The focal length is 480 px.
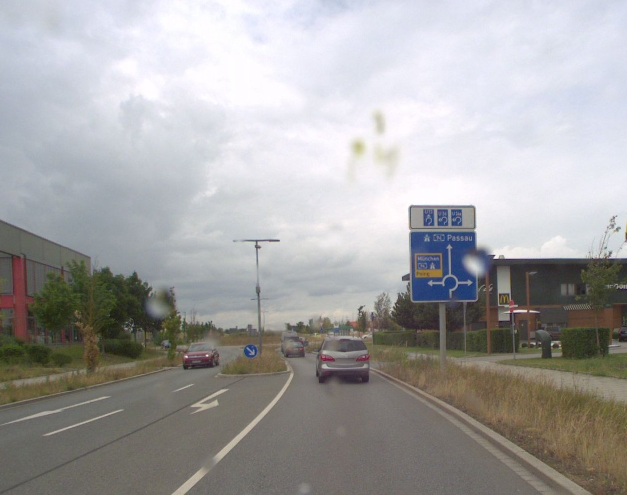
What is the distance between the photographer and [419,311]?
38424 mm

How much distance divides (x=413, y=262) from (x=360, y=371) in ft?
15.2

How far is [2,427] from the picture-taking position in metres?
10.0

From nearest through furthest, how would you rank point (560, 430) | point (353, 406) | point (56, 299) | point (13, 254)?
point (560, 430)
point (353, 406)
point (56, 299)
point (13, 254)

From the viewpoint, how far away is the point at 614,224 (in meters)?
20.0

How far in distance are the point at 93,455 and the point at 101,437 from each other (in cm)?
156

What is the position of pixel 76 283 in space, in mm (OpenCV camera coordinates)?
(-18293, 2999, 40355)

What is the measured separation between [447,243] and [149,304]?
48.7 m

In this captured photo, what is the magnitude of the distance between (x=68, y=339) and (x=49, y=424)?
51.4 metres

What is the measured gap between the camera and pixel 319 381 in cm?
1669

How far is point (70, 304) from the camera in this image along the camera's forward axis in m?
36.6

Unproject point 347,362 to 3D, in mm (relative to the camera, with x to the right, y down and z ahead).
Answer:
(1154, 3709, 15542)

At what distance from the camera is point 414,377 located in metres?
14.9

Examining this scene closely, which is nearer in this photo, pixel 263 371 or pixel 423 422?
pixel 423 422

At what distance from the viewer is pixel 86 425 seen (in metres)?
9.49

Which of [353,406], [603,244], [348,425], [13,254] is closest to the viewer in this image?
[348,425]

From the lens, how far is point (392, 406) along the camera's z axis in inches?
402

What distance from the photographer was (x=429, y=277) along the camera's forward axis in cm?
1741

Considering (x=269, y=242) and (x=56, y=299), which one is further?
(x=56, y=299)

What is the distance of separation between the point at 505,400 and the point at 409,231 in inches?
390

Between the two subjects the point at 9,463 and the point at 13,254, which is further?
the point at 13,254

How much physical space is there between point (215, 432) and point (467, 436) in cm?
416

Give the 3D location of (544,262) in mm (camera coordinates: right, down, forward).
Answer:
(26520, 1578, 53337)
